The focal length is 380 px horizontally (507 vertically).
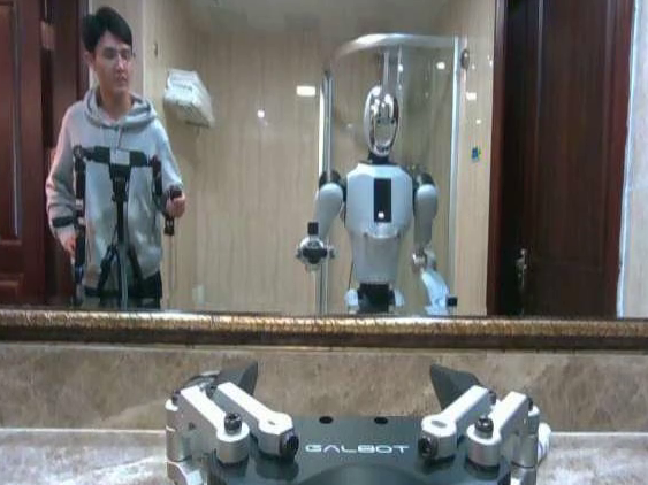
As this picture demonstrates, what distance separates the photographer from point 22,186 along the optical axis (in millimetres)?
1886

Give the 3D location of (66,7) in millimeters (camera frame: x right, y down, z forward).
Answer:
(-1330, -911, 1971)

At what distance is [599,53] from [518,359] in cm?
126.3

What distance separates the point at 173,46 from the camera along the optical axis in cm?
252.8

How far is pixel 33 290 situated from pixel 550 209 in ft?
8.12

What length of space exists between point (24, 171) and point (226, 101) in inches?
60.52

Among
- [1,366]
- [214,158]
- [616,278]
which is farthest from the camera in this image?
[214,158]

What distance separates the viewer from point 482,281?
2.03 metres

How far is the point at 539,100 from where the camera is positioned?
1.78 meters

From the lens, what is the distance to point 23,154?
1890mm

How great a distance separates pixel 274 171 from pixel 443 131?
1346 mm

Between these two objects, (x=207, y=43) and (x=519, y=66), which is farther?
(x=207, y=43)

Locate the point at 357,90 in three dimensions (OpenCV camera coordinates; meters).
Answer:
(0.257, -0.867, 2.889)

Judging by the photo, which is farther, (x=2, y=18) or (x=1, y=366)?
(x=2, y=18)

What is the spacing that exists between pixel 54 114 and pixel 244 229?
142.8 cm

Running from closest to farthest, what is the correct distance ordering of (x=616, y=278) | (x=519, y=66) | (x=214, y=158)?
(x=616, y=278), (x=519, y=66), (x=214, y=158)

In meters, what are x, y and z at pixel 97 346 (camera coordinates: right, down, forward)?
(-0.322, 0.111, 0.536)

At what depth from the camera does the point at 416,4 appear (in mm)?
2724

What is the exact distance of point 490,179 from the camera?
6.426ft

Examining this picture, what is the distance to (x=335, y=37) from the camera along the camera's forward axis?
10.181 ft

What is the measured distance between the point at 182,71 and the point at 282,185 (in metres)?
0.99

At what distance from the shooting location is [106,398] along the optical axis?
20.88 inches

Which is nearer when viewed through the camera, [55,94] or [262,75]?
[55,94]
